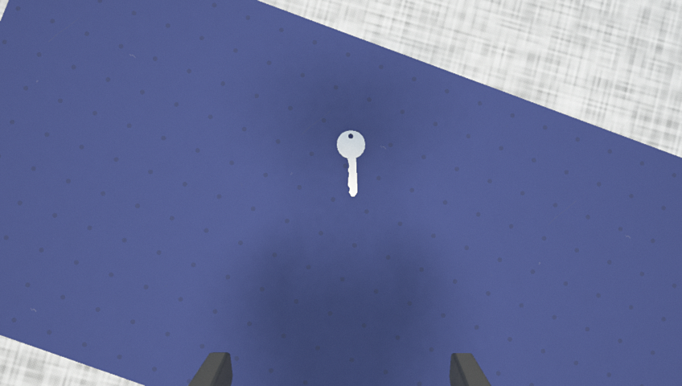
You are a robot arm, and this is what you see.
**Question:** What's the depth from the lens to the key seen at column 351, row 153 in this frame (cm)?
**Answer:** around 31 centimeters

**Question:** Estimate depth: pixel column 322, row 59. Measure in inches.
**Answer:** around 12 inches

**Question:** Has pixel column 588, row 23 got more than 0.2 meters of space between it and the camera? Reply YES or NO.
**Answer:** YES

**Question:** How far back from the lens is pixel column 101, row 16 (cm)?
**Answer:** around 31 centimeters

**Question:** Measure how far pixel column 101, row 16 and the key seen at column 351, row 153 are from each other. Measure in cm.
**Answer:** around 21 centimeters

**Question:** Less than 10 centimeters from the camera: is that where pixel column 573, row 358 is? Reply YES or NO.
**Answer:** NO

